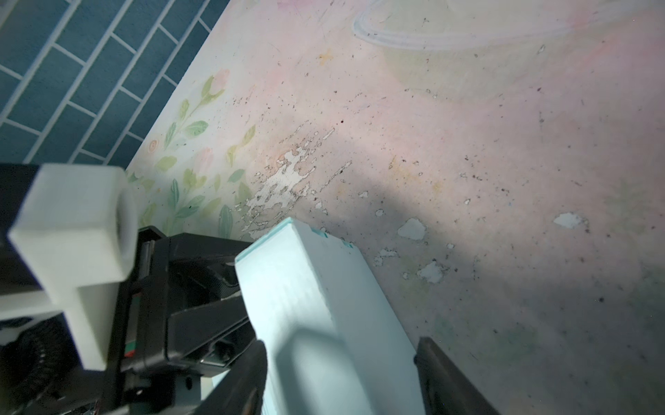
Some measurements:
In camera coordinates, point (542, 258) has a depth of 15.9 cm.
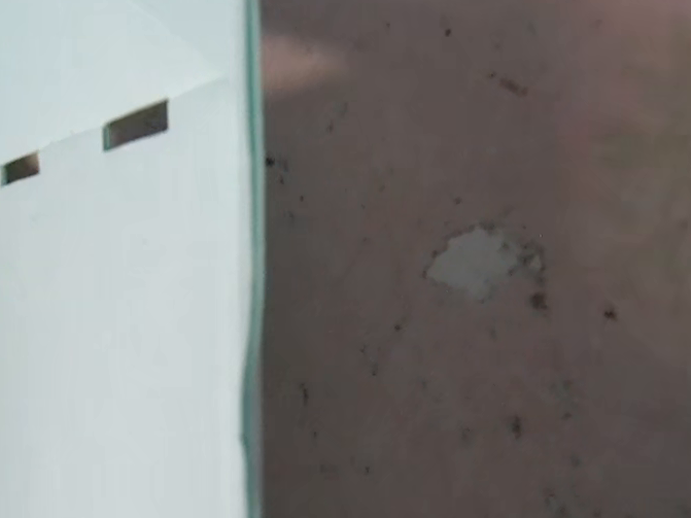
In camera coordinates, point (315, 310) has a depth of 12.7 cm.
